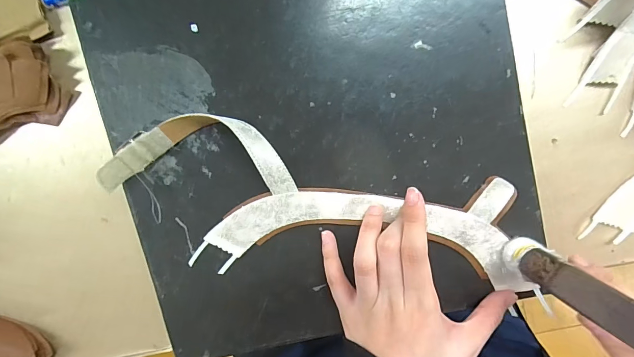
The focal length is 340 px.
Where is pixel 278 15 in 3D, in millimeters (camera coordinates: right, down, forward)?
(-28, -118, 249)

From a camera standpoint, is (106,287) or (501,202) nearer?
(501,202)

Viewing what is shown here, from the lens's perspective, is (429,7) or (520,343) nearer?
(429,7)

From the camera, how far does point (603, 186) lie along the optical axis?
26.9cm

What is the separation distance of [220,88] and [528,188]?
236 millimetres

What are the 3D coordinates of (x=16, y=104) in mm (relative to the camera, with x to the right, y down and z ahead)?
(-239, -58, 273)

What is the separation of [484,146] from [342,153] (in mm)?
102

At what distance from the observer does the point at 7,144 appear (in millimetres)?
293

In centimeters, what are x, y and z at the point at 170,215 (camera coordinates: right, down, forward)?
(-11.5, 2.9, 27.0)

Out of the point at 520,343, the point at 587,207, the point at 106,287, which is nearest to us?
the point at 587,207

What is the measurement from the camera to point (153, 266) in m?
0.28

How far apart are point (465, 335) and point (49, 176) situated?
35.4 cm

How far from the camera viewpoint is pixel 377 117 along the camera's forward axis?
25.2 cm

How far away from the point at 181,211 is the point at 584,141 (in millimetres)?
316

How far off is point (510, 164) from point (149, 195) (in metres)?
0.27

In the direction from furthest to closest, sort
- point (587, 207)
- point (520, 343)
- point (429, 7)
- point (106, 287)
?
point (520, 343) > point (106, 287) > point (587, 207) > point (429, 7)

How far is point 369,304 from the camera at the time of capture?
0.788 ft

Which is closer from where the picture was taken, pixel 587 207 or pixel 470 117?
pixel 470 117

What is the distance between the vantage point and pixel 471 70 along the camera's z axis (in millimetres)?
241

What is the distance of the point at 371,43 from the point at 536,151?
155 mm

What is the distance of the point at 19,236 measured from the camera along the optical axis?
0.31 metres

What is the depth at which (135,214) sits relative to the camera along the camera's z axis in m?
0.27

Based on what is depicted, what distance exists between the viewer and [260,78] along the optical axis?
252 millimetres
